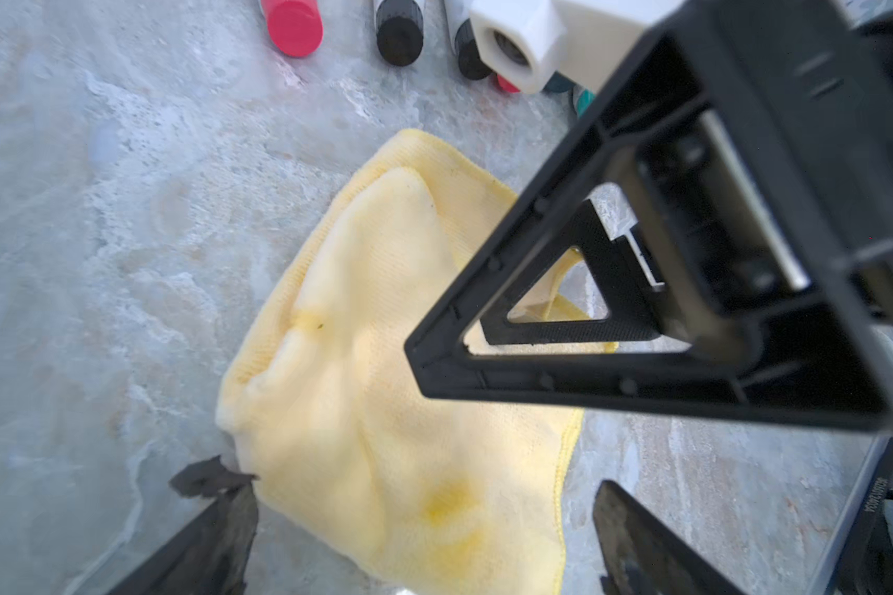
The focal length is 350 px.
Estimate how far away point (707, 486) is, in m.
0.213
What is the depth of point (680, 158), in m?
0.061
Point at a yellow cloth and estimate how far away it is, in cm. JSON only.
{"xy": [366, 356], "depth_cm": 14.3}
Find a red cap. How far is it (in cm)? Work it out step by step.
Location: (291, 14)
Endpoints: (266, 21), (318, 9)
Size in the image = sqrt((318 - 266)**2 + (21 - 9)**2) = 53 px
Actual size ~ 2.5 cm
Depth = focal length * actual size / size in the image = 350 * 2.5 / 53 = 16.5 cm
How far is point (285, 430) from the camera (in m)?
0.119
